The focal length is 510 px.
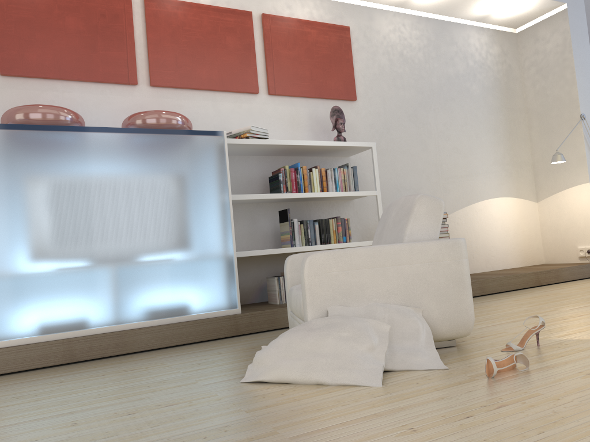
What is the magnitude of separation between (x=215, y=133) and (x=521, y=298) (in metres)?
3.01

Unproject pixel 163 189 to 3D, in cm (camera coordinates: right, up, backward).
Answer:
(-94, 22, -366)

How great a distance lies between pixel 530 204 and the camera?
21.2 feet

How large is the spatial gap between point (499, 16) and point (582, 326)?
15.0 feet

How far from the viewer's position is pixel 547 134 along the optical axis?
20.8 feet

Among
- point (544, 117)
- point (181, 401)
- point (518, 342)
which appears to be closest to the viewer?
point (181, 401)

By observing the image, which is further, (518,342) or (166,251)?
(166,251)

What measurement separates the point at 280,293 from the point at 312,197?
88cm

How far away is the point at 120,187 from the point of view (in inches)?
139

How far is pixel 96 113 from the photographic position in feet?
13.6

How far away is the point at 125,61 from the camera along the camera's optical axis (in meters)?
4.26

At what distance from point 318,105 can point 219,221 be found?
193 cm

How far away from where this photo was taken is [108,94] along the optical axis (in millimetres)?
4210

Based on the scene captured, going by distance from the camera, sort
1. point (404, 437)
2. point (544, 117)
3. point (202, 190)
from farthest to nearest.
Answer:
point (544, 117) → point (202, 190) → point (404, 437)

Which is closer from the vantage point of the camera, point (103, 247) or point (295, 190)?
point (103, 247)

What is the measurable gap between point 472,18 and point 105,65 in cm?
439

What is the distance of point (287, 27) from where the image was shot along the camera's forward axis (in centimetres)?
502

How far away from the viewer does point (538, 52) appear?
6.40m

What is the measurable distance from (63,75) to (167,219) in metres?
1.51

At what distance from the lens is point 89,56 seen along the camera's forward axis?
413 cm

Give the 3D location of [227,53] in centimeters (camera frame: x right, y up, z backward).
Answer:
(-62, 154, -470)

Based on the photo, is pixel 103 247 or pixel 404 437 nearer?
pixel 404 437

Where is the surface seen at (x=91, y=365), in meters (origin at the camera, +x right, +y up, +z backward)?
(-1.26, -0.89, -3.16)
